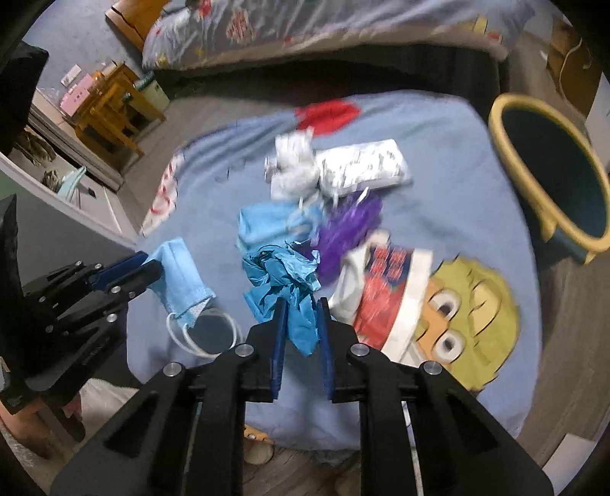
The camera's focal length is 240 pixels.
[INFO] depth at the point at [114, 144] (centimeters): 109.4
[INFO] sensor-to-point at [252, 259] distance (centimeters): 14.7
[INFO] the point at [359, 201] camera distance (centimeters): 20.7
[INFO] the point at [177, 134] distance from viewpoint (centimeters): 89.6
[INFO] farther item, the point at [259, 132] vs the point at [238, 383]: point at [259, 132]
